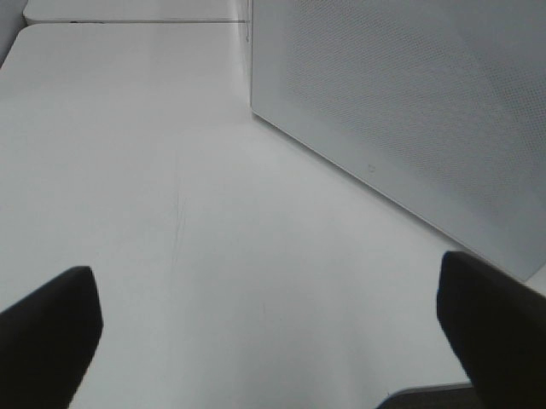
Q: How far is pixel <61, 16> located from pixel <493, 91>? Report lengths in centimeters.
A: ~65.0 cm.
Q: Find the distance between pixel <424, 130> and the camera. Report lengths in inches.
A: ~13.6 in.
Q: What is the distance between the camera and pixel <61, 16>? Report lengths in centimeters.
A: ~67.2 cm.
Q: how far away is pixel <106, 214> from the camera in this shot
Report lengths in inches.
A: ~17.1 in.
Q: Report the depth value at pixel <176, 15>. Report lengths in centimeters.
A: ~68.3 cm.
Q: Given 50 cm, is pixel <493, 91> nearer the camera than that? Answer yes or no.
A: Yes.
